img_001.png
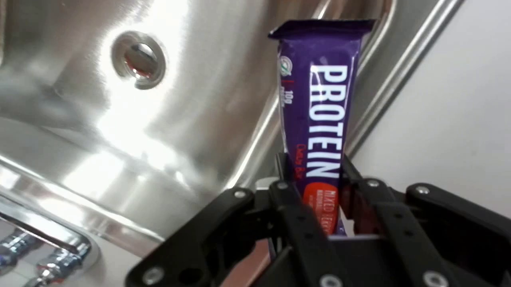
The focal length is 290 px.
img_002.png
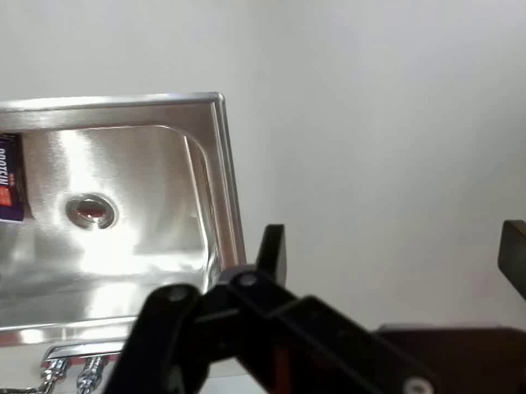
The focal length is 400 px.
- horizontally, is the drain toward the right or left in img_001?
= left
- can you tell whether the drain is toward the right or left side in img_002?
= left
